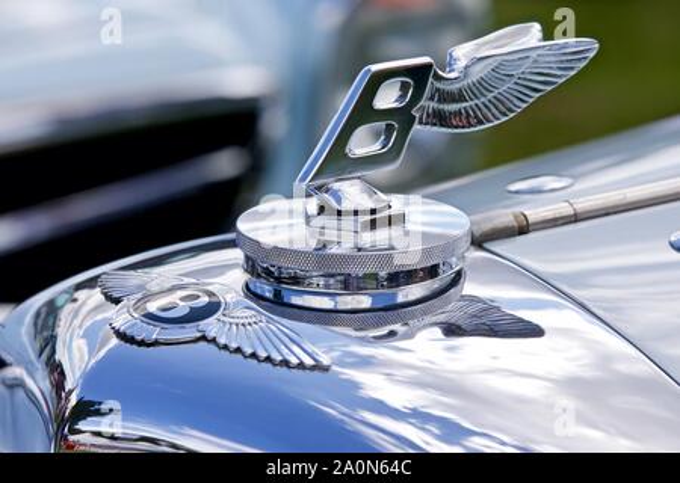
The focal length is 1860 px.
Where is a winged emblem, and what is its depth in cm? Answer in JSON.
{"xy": [442, 98], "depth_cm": 61.9}
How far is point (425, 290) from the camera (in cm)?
60.9
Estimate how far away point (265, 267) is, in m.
0.612
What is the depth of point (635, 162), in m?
0.731
